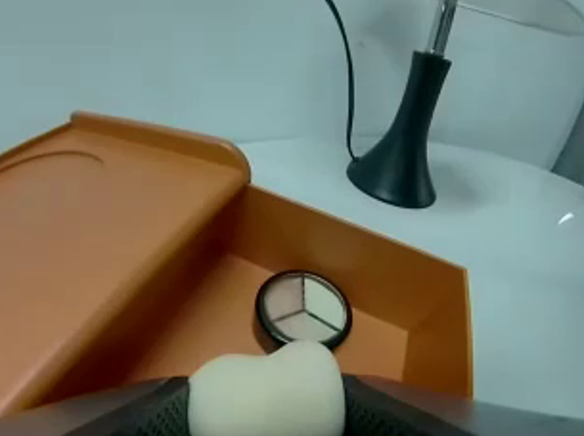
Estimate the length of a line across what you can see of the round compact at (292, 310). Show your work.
Actual span ≈ 5.1 cm
Opposite edges: (255, 310), (351, 310)
Span in pixels = 351 - 255 = 96 px
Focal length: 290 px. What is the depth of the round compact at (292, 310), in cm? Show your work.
Distance = focal length * actual span / span in pixels = 290 * 5.1 / 96 = 15.4 cm
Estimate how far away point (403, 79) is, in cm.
36.3
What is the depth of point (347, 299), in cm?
16.4
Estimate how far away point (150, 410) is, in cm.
6.7
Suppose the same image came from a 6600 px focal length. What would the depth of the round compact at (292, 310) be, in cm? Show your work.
Distance = focal length * actual span / span in pixels = 6600 * 5.1 / 96 = 350.6 cm
